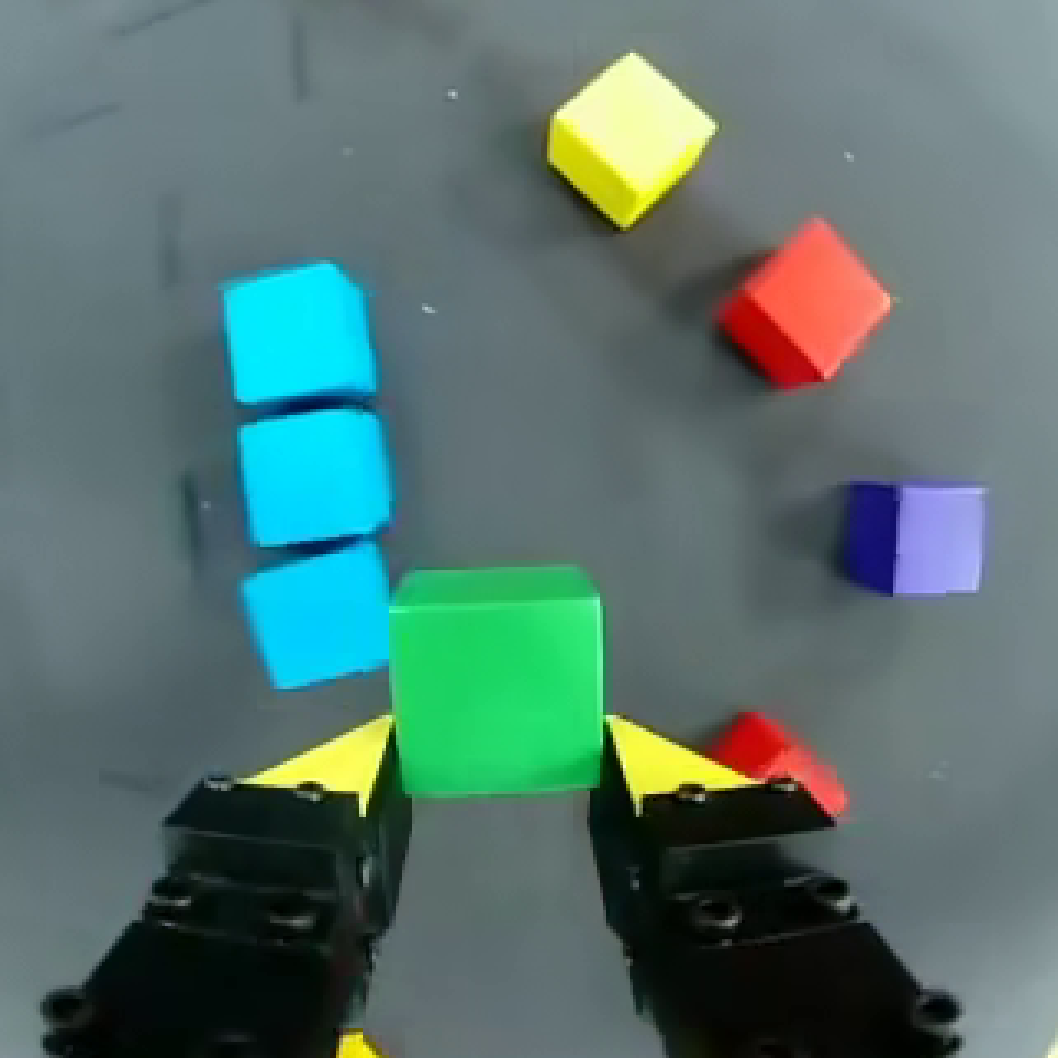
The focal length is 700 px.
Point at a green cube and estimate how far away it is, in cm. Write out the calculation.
Position in the image: (492, 647)
Edges: (393, 682), (601, 682)
Size in pixels = 601 − 393 = 208 px
True size ≈ 3.0 cm
Depth = focal length × true size ÷ size in pixels = 700 × 3.0 ÷ 208 = 10.1 cm
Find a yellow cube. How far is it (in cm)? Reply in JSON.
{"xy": [624, 136], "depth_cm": 15.6}
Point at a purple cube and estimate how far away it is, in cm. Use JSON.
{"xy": [917, 532], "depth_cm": 15.6}
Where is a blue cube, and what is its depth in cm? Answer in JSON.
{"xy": [294, 318], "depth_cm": 16.0}
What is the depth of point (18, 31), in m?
0.193
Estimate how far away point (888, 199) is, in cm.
18.4
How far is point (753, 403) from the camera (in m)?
0.187
